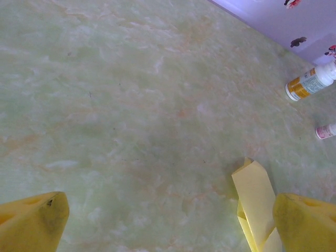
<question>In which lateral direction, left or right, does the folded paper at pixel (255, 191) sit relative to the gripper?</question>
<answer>right</answer>
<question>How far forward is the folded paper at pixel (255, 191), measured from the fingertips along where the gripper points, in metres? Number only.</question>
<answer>0.161</answer>
